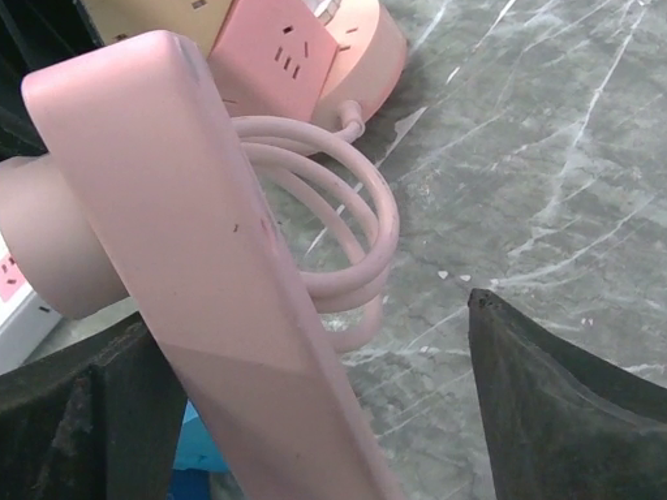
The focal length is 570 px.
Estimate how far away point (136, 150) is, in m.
0.097
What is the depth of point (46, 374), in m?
0.088
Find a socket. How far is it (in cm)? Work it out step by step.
Position in the image: (373, 47)
Edges: (334, 56), (403, 66)
Apparent span = √((403 - 334)² + (66 - 56)²) = 70 px
Physical span ≈ 3.6 cm
Distance = focal length × physical span / apparent span = 570 × 3.6 / 70 = 29.3 cm
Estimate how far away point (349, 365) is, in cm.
25.9
